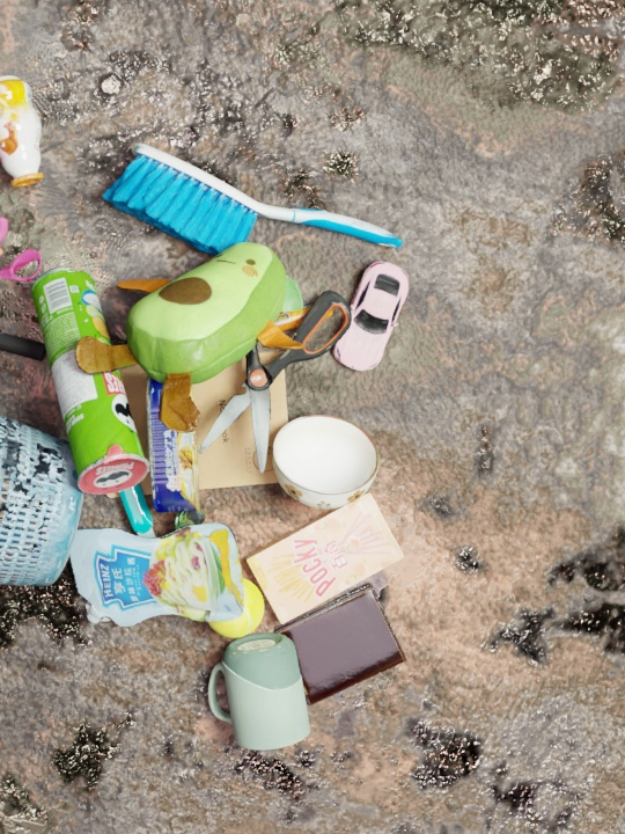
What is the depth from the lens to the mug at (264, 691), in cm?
116.2
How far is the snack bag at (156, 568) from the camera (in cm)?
113.8
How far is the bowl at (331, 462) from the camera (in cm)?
114.2
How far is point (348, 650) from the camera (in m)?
1.178
